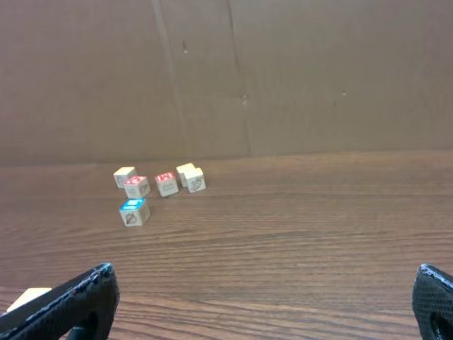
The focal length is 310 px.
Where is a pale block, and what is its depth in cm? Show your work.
Pixel: (137, 187)
Edges: (124, 187), (149, 187)
Apparent span = 149 - 124 = 25 px
Real span ~ 4.2 cm
Depth = focal length * real span / apparent span = 310 * 4.2 / 25 = 52.1 cm
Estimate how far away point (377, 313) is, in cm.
28.5
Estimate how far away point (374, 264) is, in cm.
33.8
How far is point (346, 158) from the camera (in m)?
0.589
